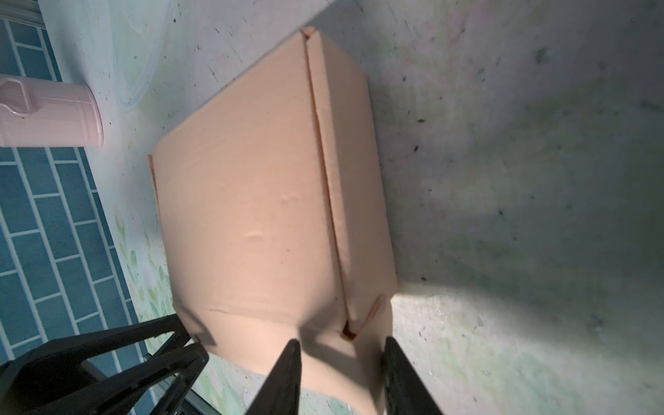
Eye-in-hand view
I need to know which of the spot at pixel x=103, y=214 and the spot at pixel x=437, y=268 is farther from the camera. spot at pixel x=103, y=214
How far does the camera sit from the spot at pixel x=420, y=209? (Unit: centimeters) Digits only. 11.2
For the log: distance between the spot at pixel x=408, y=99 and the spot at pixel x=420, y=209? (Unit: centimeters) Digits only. 4.7
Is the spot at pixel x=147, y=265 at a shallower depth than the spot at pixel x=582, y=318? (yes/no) No
